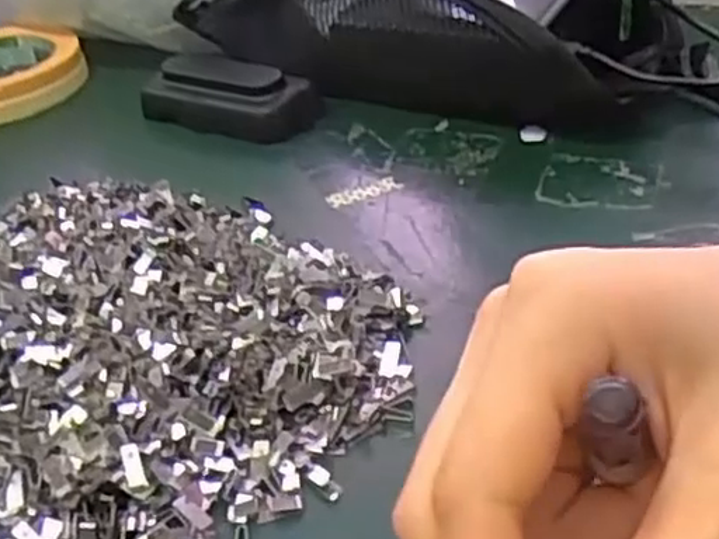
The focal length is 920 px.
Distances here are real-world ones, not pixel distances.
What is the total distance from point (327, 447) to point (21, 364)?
0.115 m

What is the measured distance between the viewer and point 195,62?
53.9cm

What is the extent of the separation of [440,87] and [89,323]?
232 mm

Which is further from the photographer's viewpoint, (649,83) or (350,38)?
(350,38)

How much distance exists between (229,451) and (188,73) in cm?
28.8

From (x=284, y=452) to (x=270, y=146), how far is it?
238 millimetres

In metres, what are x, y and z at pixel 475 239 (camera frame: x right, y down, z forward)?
(0.052, -0.014, 0.410)

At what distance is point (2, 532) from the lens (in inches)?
11.68

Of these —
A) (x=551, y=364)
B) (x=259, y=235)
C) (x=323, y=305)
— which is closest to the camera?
(x=551, y=364)

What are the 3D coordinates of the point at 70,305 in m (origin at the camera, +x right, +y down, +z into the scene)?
(-0.112, 0.014, 0.370)

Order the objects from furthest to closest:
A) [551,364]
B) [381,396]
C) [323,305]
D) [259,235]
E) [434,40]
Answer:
[434,40], [259,235], [323,305], [381,396], [551,364]

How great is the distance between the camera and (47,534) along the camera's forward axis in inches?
11.58

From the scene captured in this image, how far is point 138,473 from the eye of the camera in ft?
1.003

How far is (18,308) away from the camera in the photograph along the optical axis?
367mm

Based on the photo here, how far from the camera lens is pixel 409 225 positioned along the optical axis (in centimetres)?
42.0

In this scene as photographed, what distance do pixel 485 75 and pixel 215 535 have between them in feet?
0.912

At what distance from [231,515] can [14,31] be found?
46.7 centimetres

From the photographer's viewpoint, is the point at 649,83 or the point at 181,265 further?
the point at 649,83

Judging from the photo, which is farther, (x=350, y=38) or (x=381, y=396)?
(x=350, y=38)

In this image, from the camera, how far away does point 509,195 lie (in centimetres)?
43.6

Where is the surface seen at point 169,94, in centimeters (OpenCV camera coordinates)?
(-11.0, -10.2, 54.7)

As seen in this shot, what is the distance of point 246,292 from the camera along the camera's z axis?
36.7 cm

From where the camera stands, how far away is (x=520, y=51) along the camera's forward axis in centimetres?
44.7
